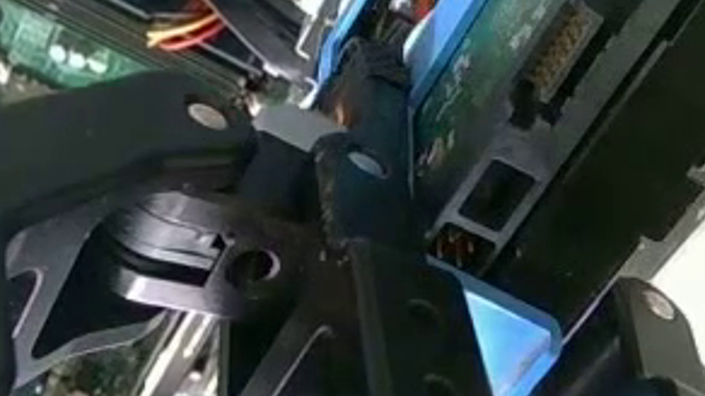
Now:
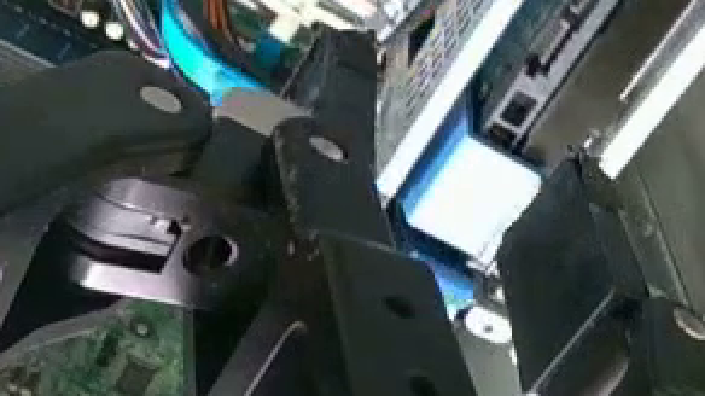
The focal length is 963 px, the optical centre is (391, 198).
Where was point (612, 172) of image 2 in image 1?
out of view
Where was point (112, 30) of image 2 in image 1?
out of view
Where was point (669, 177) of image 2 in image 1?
hidden
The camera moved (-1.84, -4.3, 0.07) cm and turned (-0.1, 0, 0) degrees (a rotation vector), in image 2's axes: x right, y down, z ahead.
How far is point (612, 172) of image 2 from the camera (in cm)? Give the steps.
In image 1: out of view, so can't triangulate
Depth ≈ 21.5 cm
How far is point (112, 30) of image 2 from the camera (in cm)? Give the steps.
In image 1: out of view, so can't triangulate
Depth ≈ 33.7 cm
